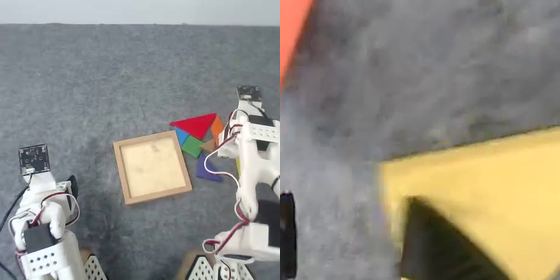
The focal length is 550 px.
The spot at <286, 105> sits 13 centimetres from the camera.
From the spot at <318, 159> to the yellow triangle seen at <528, 186> it is 5 centimetres.
The camera's distance to the yellow triangle seen at <528, 186> comes out to 14 centimetres.
Between the spot at <301, 138> and the spot at <286, 105>, the distance is 1 centimetre.
As the crow flies, the spot at <498, 133> to the spot at <484, 61> is 2 centimetres.
